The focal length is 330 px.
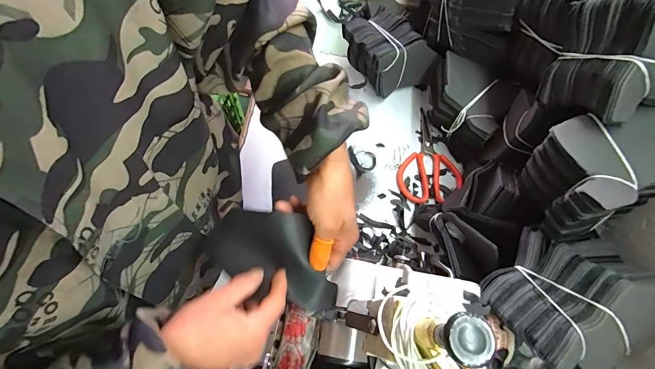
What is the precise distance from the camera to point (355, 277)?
0.381 m

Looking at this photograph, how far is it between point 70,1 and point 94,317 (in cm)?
24.0

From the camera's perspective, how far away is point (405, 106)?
2.125 ft

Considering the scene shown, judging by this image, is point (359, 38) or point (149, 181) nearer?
point (149, 181)

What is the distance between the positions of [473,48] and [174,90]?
0.464 m

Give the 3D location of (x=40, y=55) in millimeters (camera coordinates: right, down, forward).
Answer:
(-160, -72, 184)

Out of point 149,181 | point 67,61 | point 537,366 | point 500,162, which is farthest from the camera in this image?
point 500,162

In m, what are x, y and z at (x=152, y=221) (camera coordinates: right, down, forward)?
(-0.158, 0.033, 0.300)

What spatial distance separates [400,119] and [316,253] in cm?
38.7

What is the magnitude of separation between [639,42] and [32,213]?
1.670ft

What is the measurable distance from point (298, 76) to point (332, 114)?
0.177ft

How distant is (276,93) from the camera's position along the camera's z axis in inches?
14.09

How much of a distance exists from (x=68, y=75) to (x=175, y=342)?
0.204m

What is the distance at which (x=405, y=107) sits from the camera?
64.6 centimetres

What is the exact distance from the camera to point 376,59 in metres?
0.554

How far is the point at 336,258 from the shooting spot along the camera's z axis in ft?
1.152

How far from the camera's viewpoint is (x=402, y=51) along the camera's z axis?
0.563 meters

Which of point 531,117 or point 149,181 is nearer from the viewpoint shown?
point 149,181

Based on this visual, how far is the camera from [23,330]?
213 mm

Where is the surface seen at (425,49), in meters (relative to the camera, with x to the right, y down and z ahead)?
(0.172, -0.235, 0.577)

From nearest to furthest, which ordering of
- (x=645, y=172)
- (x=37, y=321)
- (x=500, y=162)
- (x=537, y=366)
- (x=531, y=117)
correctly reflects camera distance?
1. (x=37, y=321)
2. (x=645, y=172)
3. (x=537, y=366)
4. (x=531, y=117)
5. (x=500, y=162)

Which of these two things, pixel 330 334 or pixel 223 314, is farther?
pixel 330 334

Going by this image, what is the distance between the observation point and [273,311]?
0.306 metres
